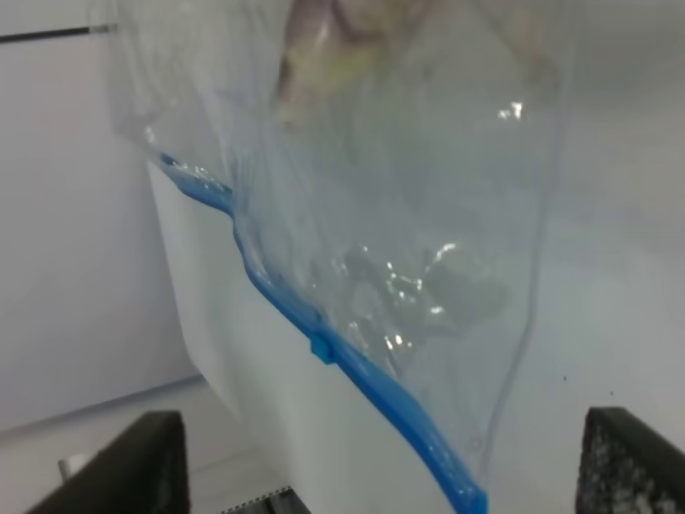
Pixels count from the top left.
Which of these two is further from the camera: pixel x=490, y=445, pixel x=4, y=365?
pixel x=4, y=365
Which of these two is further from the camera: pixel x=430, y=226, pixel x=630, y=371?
pixel x=430, y=226
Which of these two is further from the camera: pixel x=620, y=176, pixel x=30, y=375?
pixel x=30, y=375
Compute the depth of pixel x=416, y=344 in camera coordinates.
~0.322m
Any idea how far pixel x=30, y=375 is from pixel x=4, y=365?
~0.027m
